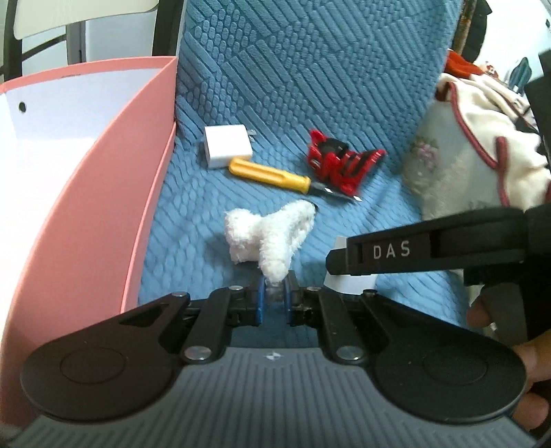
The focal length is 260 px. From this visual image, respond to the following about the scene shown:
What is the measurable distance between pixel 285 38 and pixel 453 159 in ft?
0.90

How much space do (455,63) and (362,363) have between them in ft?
1.78

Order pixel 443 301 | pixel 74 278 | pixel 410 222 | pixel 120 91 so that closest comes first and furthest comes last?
pixel 74 278
pixel 443 301
pixel 120 91
pixel 410 222

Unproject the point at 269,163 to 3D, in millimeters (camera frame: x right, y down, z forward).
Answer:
(-7, -68, 327)

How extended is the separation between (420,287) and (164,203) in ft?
0.93

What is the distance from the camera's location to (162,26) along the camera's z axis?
0.23m

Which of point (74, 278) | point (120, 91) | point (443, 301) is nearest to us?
point (74, 278)

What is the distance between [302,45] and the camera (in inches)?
10.33

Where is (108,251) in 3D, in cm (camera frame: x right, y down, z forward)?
(-9.3, 2.0, 12.1)

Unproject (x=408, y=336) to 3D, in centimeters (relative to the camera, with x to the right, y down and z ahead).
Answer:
(3.9, 3.5, 6.1)

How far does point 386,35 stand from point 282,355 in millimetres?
366

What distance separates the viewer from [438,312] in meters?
0.22

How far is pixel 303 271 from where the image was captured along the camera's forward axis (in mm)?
227

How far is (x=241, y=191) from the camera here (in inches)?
11.22

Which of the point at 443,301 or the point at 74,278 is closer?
the point at 74,278

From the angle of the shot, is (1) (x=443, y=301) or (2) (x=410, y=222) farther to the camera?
(2) (x=410, y=222)

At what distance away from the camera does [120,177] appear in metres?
0.14

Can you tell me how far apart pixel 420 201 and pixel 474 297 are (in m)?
0.17

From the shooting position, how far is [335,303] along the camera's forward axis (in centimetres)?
9.1

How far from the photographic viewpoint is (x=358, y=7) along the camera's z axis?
0.23 meters

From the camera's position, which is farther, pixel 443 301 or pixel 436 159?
pixel 436 159

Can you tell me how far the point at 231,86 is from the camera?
0.29m

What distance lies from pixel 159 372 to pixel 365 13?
0.38m
